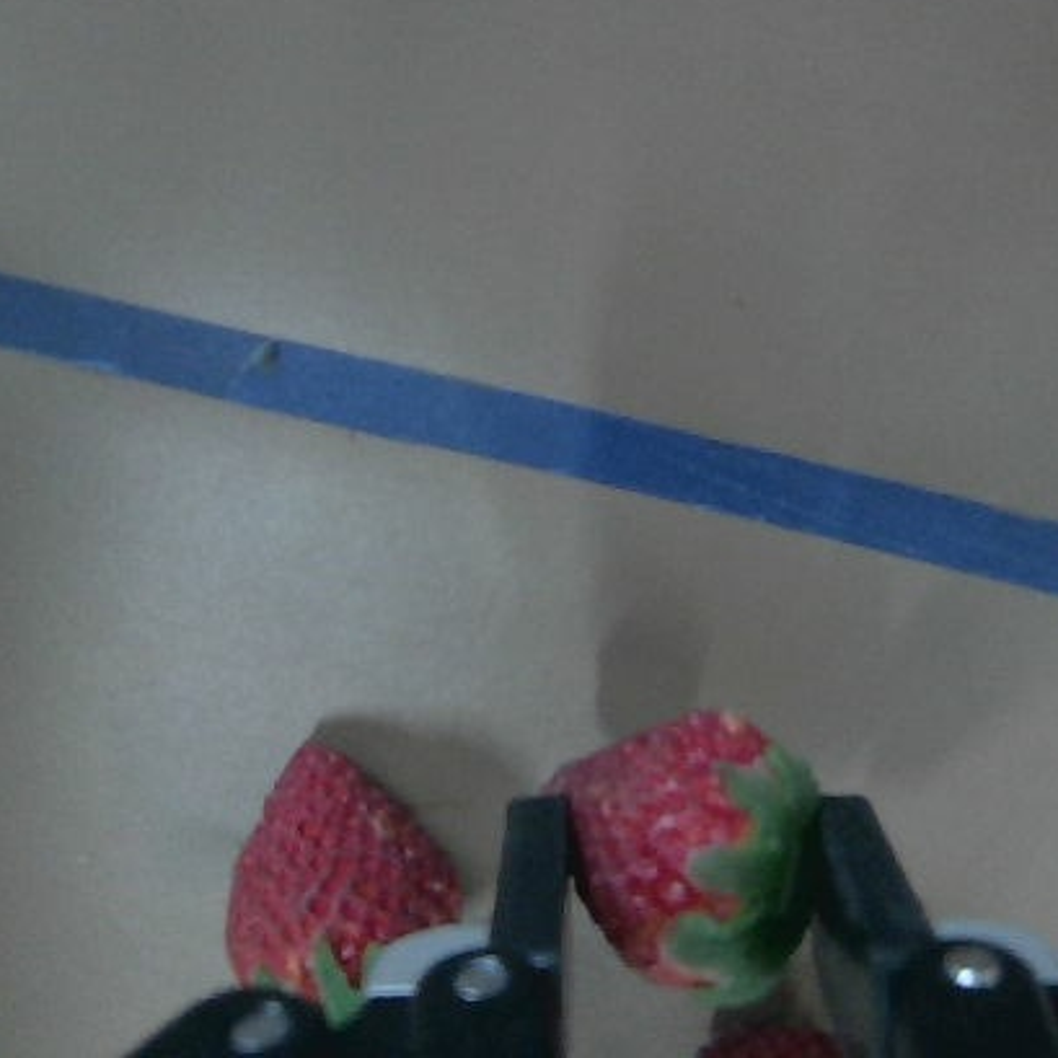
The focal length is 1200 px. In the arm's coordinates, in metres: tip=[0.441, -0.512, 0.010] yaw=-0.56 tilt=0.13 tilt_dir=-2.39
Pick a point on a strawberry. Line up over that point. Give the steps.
Strawberry: at (689, 810)
Going straight down, the gripper lands at: (689, 873)
Error right in the picture ≈ 0.000 m
Error up in the picture ≈ 0.020 m
Picture right, in the arm's axes = (cos(yaw), sin(yaw)) = (cos(-0.56), sin(-0.56)) = (0.847, -0.531)
Picture up, in the arm's axes = (-sin(yaw), cos(yaw)) = (0.531, 0.847)
Move = error right · picture right + error up · picture up = 0.000 · (0.847, -0.531) + 0.020 · (0.531, 0.847) = (0.011, 0.017) m
New position = tip + move = (0.441, -0.512) + (0.011, 0.017) = (0.452, -0.495) m
Distance to move = √(0.011² + 0.017²) = 0.02025 m
Lined up to begin with (within 0.02 m)? 0.02025 ≥ 0.02, so no
